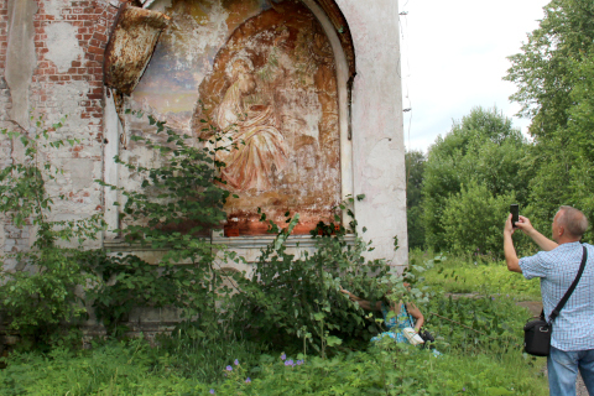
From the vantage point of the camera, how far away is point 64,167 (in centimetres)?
666

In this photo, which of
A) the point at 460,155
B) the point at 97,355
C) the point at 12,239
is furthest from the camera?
the point at 460,155

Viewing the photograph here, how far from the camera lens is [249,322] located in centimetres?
616

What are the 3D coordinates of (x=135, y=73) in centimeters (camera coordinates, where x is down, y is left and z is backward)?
(-142, 184, -657)

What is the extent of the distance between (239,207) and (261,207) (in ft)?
0.87

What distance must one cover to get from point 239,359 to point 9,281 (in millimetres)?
2375

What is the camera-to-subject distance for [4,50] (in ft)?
21.8

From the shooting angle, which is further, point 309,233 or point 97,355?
point 309,233

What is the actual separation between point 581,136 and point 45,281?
16.5 meters

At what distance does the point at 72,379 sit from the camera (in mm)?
4839

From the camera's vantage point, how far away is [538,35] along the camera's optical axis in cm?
2159

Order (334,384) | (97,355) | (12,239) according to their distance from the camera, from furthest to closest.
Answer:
(12,239), (97,355), (334,384)

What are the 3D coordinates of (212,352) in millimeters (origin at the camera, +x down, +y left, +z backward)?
(1427, 790, -5566)

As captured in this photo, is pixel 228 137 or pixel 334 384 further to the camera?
pixel 228 137

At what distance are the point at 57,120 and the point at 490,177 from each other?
27490 mm

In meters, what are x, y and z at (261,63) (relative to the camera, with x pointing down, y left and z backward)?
(-1.65, 0.43, -7.08)

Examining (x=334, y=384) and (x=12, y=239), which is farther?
(x=12, y=239)

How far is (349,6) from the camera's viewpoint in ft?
22.5

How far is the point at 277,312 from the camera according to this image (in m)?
5.71

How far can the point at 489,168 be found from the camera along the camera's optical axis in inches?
1217

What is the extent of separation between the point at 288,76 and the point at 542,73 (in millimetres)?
16969

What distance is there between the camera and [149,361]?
547cm

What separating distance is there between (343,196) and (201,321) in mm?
2203
